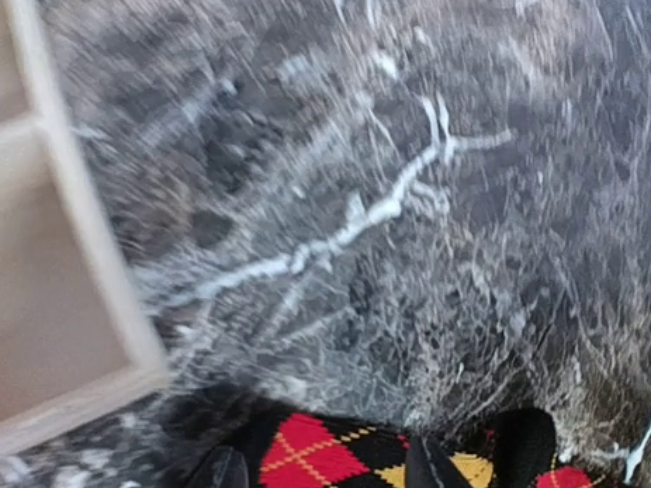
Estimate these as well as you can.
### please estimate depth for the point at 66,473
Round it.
Maybe 15 centimetres.

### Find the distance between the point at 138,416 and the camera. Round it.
It's roughly 16 centimetres from the lens.

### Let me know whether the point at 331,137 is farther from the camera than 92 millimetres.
Yes

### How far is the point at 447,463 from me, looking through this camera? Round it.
Its depth is about 8 centimetres.

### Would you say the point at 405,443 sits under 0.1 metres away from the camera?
No

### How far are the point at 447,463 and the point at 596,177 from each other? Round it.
About 23 centimetres, straight-line.

